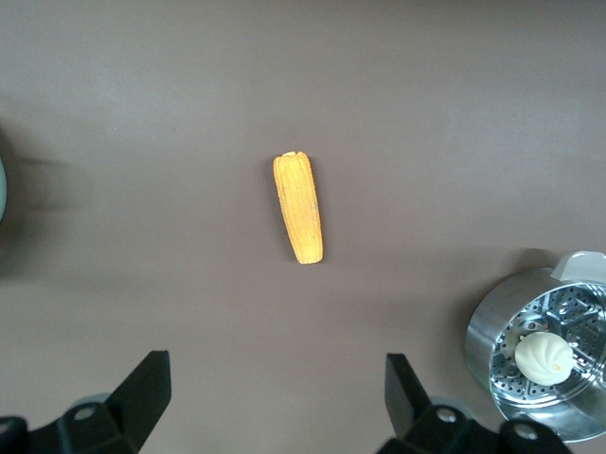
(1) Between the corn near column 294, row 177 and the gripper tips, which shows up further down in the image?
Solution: the gripper tips
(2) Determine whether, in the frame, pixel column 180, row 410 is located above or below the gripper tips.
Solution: below
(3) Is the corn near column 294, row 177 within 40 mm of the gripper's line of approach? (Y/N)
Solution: N
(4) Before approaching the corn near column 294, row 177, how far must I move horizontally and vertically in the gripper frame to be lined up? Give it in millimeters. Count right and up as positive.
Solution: -1, 89
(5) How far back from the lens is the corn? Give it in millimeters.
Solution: 477
